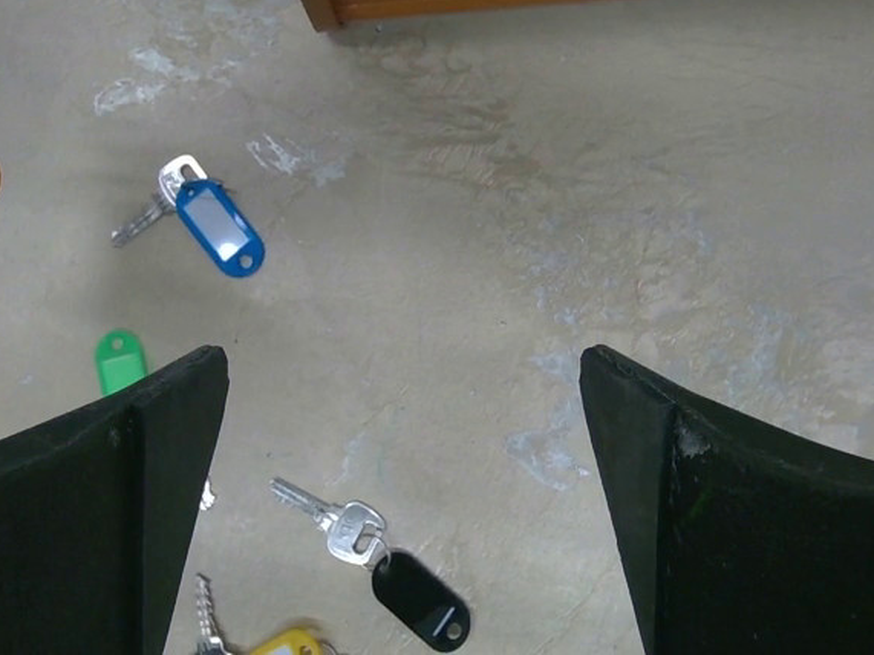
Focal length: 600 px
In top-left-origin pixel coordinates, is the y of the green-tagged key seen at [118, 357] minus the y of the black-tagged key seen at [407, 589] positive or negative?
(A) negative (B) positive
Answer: A
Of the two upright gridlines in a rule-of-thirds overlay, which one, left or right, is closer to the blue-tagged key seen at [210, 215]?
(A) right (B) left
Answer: B
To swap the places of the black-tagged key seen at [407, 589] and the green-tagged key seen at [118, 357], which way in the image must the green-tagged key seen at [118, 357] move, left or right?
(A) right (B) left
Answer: A
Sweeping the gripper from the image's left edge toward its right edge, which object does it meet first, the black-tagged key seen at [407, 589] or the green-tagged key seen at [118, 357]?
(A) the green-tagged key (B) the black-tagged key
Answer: A
